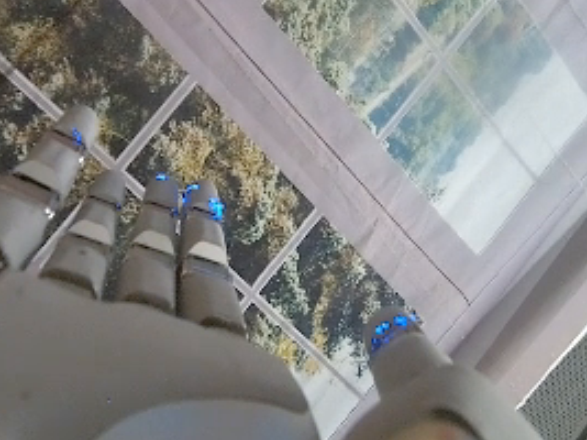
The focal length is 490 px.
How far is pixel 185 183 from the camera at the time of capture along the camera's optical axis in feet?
1.623

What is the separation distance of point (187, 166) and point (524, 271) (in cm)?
45.1

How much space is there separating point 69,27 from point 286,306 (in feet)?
1.157

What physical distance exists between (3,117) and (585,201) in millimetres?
694

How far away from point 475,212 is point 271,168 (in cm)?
26.8

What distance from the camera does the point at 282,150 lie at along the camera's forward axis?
0.529 meters

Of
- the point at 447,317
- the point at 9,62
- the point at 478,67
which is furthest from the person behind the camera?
the point at 447,317

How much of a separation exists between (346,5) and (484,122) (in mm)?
217

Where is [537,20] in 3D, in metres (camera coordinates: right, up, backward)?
(0.282, 0.219, -0.616)

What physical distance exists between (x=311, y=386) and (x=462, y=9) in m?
0.435

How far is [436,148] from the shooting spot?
0.599 metres

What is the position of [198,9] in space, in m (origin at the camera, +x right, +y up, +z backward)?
(-0.095, 0.192, -0.466)

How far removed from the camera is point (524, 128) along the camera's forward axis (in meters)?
0.638

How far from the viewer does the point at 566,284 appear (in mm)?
682

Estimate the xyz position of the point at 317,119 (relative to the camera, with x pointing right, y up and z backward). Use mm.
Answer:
(23, 101, -537)

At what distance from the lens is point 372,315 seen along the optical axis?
0.610 meters

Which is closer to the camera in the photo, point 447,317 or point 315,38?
point 315,38

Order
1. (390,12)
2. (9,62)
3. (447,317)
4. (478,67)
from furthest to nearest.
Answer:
(447,317)
(478,67)
(390,12)
(9,62)

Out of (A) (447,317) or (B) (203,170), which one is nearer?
(B) (203,170)

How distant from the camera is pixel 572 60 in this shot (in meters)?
0.645

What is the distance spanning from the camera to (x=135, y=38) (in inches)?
17.66

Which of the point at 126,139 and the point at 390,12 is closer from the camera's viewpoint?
the point at 126,139

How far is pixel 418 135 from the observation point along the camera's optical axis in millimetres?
586
